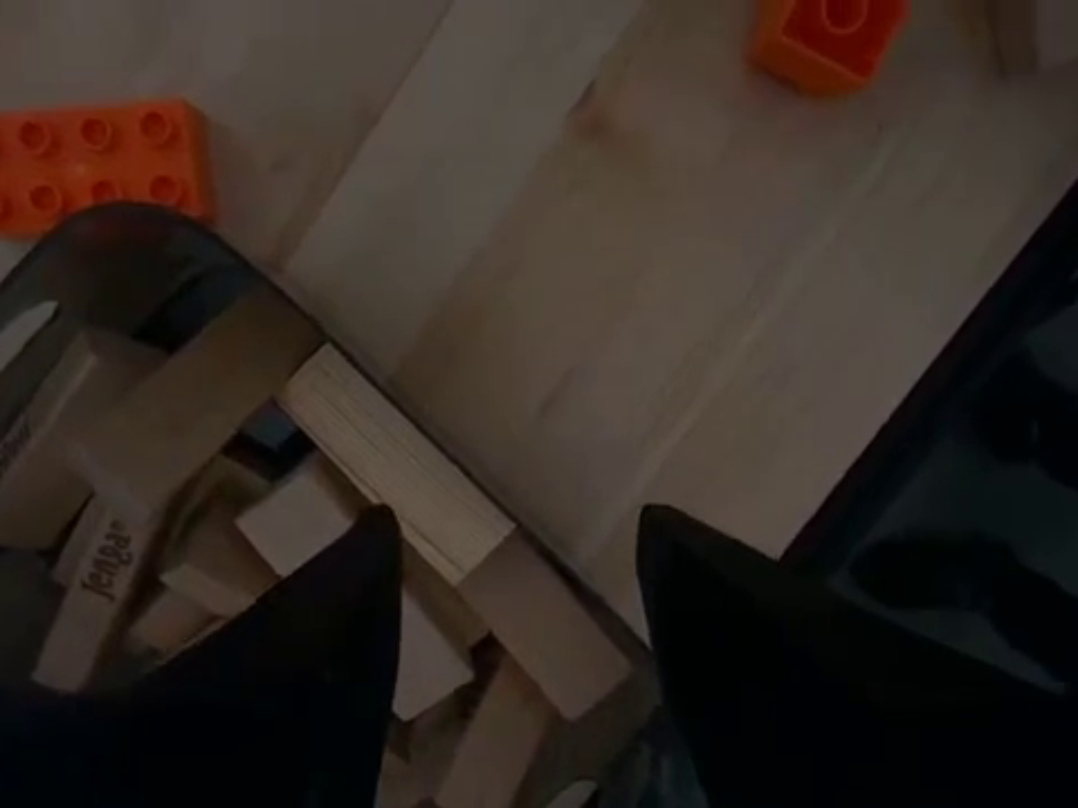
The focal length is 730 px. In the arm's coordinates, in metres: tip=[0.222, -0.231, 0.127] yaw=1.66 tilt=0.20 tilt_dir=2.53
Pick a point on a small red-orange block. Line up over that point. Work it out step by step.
Small red-orange block: at (46, 160)
Spot straight below the gripper: (440, 390)
Error right in the image ≈ -0.109 m
Error up in the image ≈ 0.069 m
Image right, in the arm's axes = (cos(yaw), sin(yaw)) = (cos(1.66), sin(1.66)) = (-0.089, 0.996)
Image up, in the arm's axes = (-sin(yaw), cos(yaw)) = (-0.996, -0.089)
Move = error right × image right + error up × image up = -0.109 × (-0.089, 0.996) + 0.069 × (-0.996, -0.089) = (-0.059, -0.115) m
Target = tip + move = (0.222, -0.231) + (-0.059, -0.115) = (0.163, -0.346) m
Length of the move = √((-0.059)² + (-0.115)²) = 0.129 m
Lined up before moving (within 0.02 m)? 0.129 ≥ 0.02, so no
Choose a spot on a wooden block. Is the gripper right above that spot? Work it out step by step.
Wooden block: at (171, 425)
Spot straight below the gripper: (440, 390)
Error right in the image ≈ -0.070 m
Error up in the image ≈ 0.003 m
Image right, in the arm's axes = (cos(yaw), sin(yaw)) = (cos(1.66), sin(1.66)) = (-0.089, 0.996)
Image up, in the arm's axes = (-sin(yaw), cos(yaw)) = (-0.996, -0.089)
Move = error right × image right + error up × image up = -0.070 × (-0.089, 0.996) + 0.003 × (-0.996, -0.089) = (0.003, -0.070) m
Target = tip + move = (0.222, -0.231) + (0.003, -0.070) = (0.225, -0.301) m
Length of the move = √(0.003² + (-0.070)²) = 0.070 m
Lined up (within 0.02 m)? 0.070 ≥ 0.02, so no
